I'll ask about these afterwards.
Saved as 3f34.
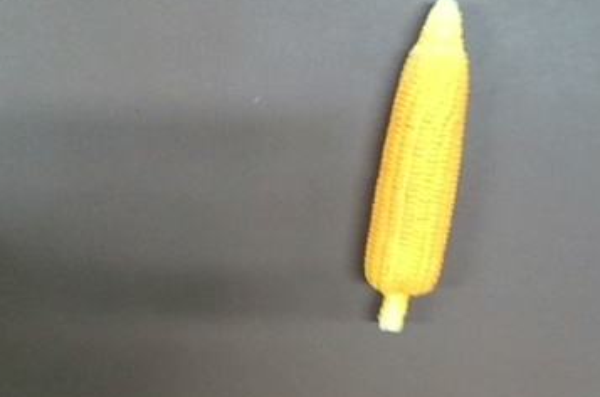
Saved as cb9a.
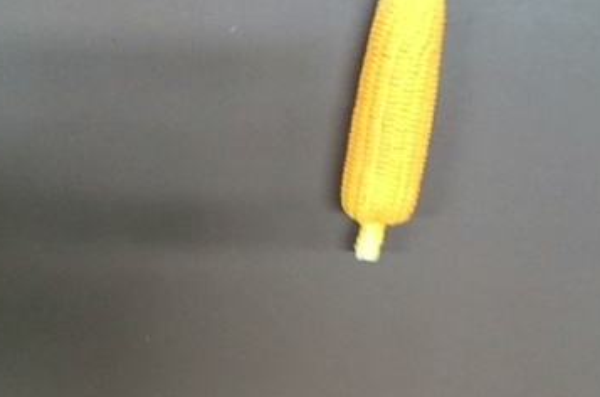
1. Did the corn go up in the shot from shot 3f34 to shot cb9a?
Yes
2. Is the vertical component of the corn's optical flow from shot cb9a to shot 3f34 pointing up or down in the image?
Down
